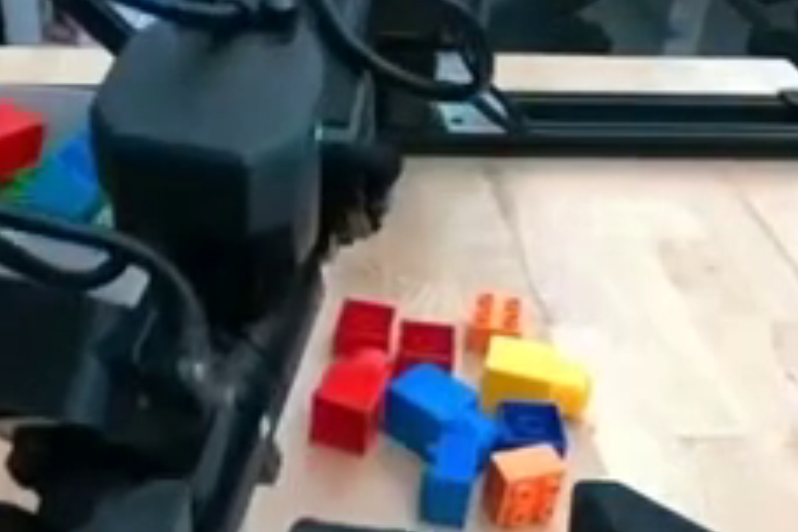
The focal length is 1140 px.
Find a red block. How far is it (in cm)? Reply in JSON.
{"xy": [348, 397], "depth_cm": 57.6}
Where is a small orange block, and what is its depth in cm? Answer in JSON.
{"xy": [526, 474], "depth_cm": 54.1}
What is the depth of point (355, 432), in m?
0.578
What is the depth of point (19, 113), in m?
0.698
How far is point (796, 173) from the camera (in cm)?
83.9
